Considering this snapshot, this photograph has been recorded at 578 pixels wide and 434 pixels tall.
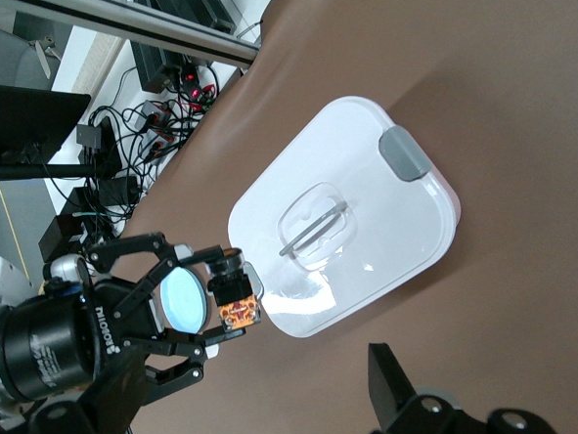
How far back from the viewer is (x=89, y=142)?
3.758 ft

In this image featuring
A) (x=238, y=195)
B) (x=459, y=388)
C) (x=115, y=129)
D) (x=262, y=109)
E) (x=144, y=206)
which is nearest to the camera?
(x=459, y=388)

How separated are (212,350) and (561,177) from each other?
0.46 m

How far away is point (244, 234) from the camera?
604 mm

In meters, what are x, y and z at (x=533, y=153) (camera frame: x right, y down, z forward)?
(0.310, -0.080, 0.481)

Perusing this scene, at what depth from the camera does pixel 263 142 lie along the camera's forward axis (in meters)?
0.76

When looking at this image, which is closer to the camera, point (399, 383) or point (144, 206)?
point (399, 383)

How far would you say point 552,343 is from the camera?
49.2 cm

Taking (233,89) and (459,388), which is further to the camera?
(233,89)

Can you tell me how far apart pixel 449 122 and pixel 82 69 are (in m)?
1.16

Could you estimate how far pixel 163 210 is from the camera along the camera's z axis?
39.59 inches

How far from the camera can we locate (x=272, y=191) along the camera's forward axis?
22.23 inches

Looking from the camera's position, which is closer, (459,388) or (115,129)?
(459,388)

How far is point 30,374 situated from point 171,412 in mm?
958

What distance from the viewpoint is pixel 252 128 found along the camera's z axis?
2.530 ft

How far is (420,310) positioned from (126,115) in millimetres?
931

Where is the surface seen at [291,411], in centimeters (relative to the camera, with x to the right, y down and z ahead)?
(0.6, 40.6, 79.2)

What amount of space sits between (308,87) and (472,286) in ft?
1.39

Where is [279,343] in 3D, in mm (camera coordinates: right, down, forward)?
(-21, 265, 793)

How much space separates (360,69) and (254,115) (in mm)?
242

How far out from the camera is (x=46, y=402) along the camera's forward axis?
0.921 feet

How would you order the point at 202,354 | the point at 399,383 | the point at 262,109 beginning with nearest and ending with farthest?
the point at 399,383 < the point at 202,354 < the point at 262,109

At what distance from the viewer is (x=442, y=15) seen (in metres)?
0.53
